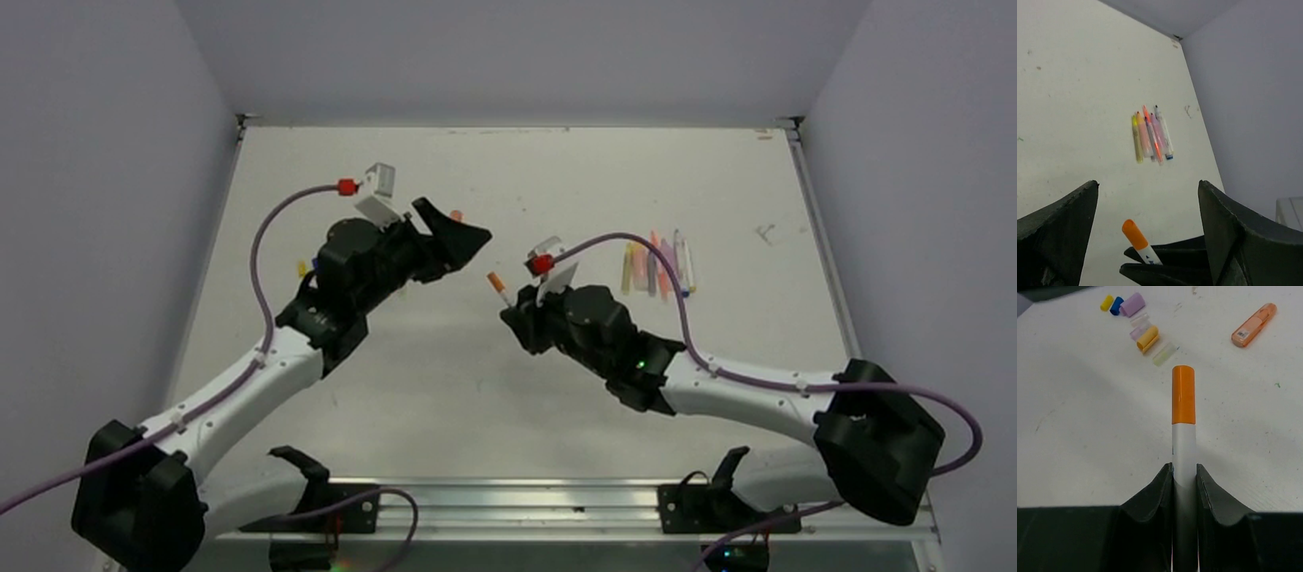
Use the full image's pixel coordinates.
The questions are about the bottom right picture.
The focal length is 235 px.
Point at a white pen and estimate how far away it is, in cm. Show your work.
Position in the image: (1184, 444)
Endpoints: (1172, 468), (1196, 468)
Span in the image = 1196 - 1172 = 24 px
Physical span ≈ 1.2 cm
Distance from the camera = focal length × physical span / span in the image = 235 × 1.2 / 24 = 11.8 cm
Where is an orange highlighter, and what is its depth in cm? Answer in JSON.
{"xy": [1253, 325], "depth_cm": 33.2}
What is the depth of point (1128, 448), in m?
0.316
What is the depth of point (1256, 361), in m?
0.324
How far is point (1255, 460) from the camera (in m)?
0.276
